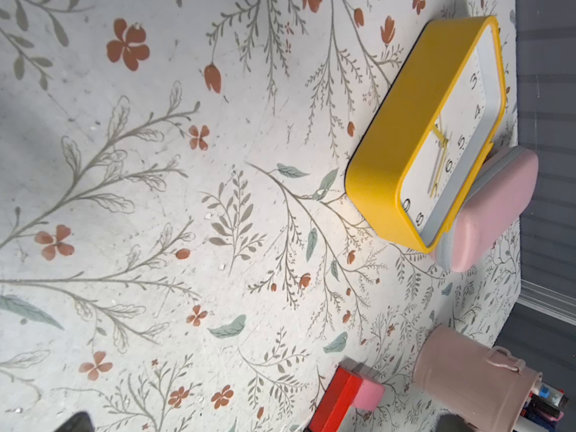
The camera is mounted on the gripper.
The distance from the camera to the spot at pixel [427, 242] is 28 cm.
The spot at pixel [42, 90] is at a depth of 12 cm.
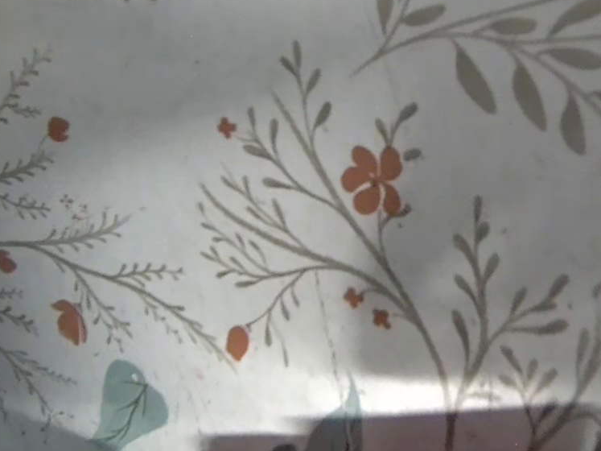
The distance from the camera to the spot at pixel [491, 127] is 8 cm.
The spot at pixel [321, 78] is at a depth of 10 cm.
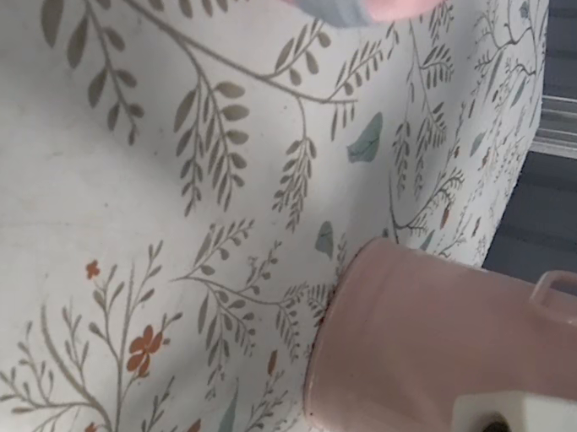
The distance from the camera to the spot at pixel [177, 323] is 15 cm.
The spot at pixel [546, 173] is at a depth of 66 cm.
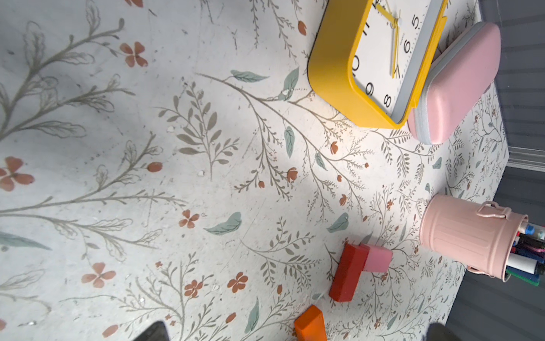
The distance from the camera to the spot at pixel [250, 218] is 20 cm.
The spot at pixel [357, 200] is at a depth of 28 cm.
